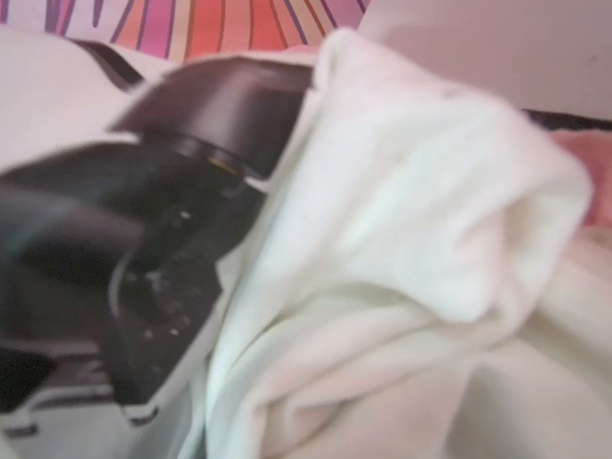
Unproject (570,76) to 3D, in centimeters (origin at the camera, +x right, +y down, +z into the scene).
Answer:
(11.6, -6.4, 18.7)

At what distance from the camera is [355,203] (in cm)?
6.7

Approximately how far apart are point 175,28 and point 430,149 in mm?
280

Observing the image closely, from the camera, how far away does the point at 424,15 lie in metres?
0.256

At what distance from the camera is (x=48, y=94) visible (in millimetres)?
62

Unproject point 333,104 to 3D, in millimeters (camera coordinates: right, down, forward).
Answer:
(4, -21, 68)

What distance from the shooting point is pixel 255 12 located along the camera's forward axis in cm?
30.5

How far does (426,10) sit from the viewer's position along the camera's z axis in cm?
25.6

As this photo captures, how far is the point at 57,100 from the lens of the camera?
2.45 inches

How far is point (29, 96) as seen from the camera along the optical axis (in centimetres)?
6.1

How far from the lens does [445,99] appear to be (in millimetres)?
63

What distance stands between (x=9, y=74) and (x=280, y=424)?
0.289 ft

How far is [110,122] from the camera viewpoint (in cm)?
6.2

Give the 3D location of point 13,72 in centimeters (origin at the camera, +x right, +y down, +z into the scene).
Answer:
(-5.7, -2.9, 6.1)
